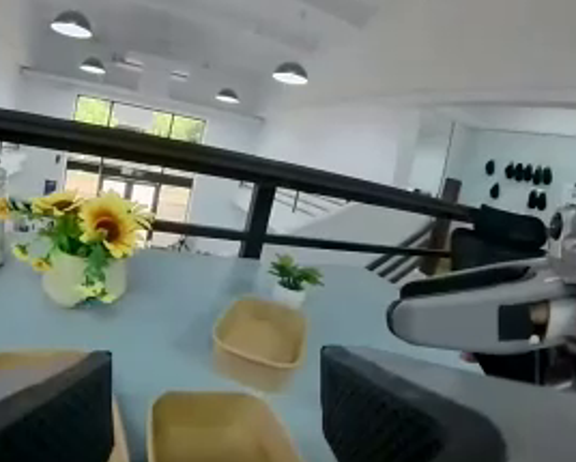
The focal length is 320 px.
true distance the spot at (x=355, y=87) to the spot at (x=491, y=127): 247cm.
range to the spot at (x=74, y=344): 33cm.
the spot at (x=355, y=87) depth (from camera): 489cm.
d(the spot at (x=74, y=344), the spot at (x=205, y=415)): 19cm.
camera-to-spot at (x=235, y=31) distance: 469cm.
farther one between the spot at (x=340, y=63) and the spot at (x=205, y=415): The spot at (x=340, y=63).
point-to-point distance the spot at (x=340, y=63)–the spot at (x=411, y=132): 166cm.
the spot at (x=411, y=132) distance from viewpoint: 483cm.
